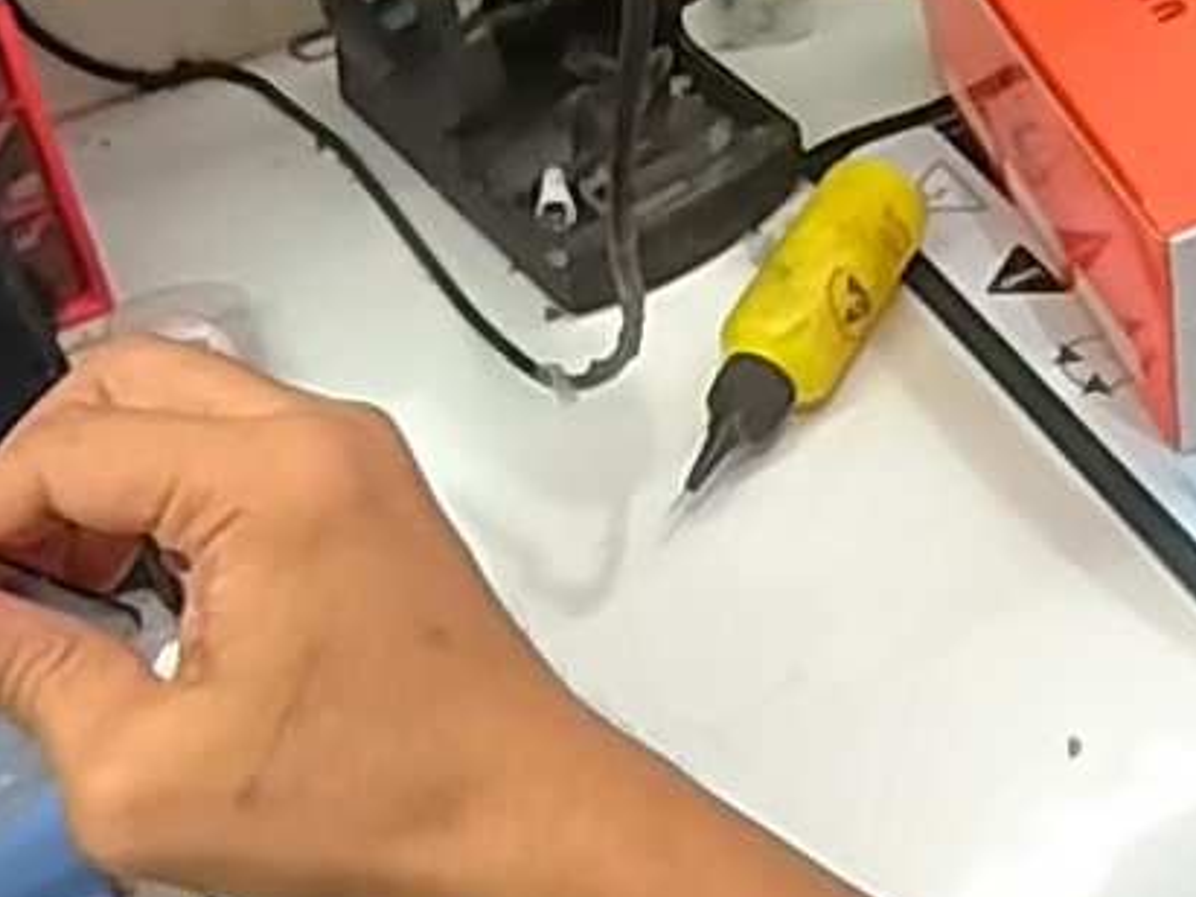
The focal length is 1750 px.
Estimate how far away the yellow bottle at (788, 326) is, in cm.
51.1
